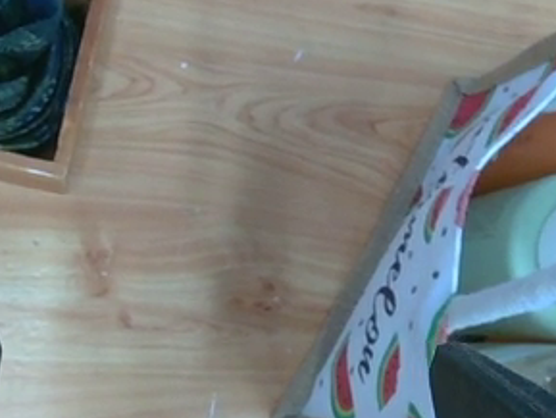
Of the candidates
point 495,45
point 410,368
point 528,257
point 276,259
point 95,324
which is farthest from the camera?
point 495,45

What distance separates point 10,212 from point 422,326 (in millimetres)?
216

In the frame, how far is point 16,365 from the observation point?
0.364 m

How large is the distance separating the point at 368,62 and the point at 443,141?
0.202ft

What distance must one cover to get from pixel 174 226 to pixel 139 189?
2.6cm

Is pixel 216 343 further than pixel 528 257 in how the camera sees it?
Yes

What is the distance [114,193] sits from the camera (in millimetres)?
389

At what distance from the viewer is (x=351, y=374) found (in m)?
0.339

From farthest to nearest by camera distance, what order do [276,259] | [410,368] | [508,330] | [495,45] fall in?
[495,45] > [276,259] > [508,330] > [410,368]

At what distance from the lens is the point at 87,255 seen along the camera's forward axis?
38.1 cm

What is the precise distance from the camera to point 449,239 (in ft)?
0.911

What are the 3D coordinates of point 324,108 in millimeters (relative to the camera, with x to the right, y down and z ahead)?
(25, -55, 427)

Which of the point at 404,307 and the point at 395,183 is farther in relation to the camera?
the point at 395,183

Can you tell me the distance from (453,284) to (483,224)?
0.231 ft

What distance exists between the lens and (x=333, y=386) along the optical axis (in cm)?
36.1

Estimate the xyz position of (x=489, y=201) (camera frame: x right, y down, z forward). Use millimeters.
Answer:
(93, -3, 341)

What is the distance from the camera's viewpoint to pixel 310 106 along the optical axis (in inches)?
16.72

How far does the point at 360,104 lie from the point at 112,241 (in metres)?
0.159

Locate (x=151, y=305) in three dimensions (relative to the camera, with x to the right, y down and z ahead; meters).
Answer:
(-0.066, 0.050, 0.386)

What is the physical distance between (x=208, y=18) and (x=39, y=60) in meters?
0.115

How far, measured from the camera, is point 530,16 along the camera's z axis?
47.0 cm

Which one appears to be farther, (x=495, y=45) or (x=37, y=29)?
(x=495, y=45)

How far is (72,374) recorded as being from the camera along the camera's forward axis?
0.370 m
